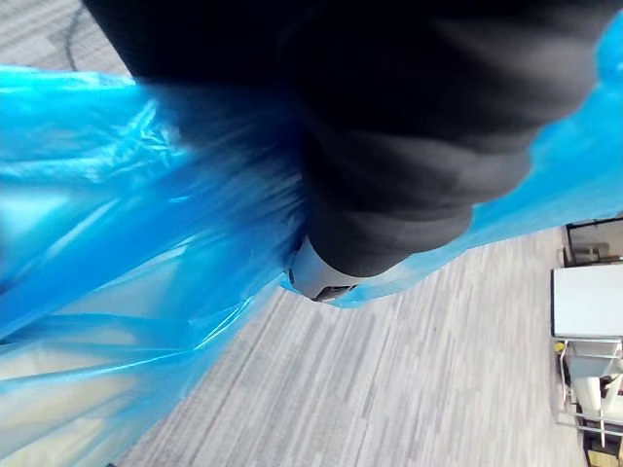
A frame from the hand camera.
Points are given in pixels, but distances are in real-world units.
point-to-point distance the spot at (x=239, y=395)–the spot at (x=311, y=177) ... 69.9 centimeters
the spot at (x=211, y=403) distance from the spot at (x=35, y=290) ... 60.3 centimeters
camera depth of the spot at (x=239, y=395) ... 65.8 centimeters
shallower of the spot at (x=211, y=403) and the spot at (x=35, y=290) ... The spot at (x=35, y=290)
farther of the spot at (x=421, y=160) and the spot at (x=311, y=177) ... The spot at (x=311, y=177)
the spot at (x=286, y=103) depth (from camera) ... 9.6 centimeters
